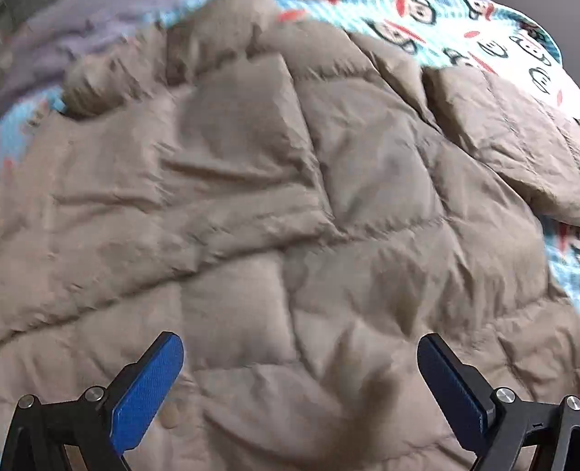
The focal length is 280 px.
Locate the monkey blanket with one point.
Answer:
[501, 47]

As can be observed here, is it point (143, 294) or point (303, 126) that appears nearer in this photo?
point (143, 294)

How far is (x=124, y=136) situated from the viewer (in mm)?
192

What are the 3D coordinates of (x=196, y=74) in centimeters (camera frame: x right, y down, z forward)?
(-8.6, -14.9, 21.9)

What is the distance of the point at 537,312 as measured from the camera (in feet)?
0.526

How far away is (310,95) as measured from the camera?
0.202 m

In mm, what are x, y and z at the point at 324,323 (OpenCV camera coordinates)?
(20, 51, 156)

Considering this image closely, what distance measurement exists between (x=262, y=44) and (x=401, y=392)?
0.288 m

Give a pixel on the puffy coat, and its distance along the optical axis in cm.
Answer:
(277, 225), 17.1 cm

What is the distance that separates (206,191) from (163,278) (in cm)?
6.2

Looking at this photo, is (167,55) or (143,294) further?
(167,55)

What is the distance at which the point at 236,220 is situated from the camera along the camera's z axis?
0.170 meters

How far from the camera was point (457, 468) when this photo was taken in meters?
0.091

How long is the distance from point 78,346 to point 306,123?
0.741ft

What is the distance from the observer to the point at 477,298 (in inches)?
6.31

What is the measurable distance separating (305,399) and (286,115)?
7.18 inches

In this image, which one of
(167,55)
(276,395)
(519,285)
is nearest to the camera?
(276,395)

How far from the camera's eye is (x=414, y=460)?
0.325 ft

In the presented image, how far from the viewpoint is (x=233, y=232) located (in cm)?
16.7
